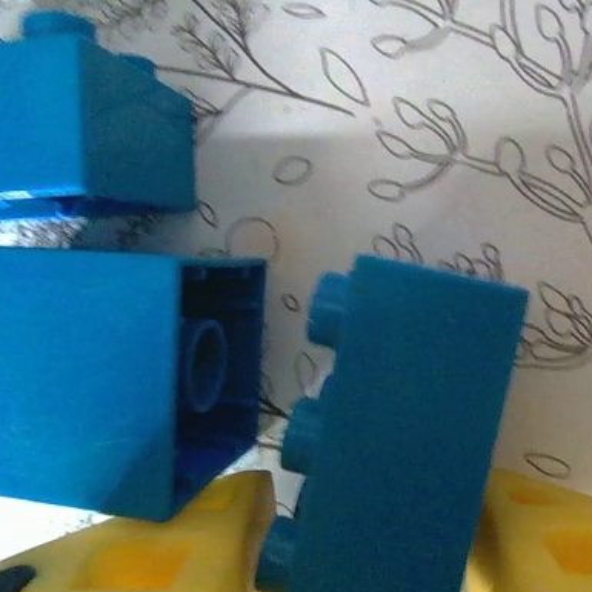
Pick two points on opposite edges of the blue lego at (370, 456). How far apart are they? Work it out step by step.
True size ≈ 2.3 cm
Edge pixels: (285, 439), (484, 480)
Apparent size = √((484 − 285)² + (480 − 439)²) = 203 px
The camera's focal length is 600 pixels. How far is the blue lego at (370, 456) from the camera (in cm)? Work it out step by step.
Distance from the camera = focal length × true size ÷ apparent size = 600 × 2.3 ÷ 203 = 6.8 cm
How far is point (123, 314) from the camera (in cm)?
7.1
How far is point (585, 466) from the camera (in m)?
0.092
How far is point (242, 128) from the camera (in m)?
0.100
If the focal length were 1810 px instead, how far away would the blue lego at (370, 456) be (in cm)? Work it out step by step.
Distance from the camera = focal length × true size ÷ apparent size = 1810 × 2.3 ÷ 203 = 20.5 cm
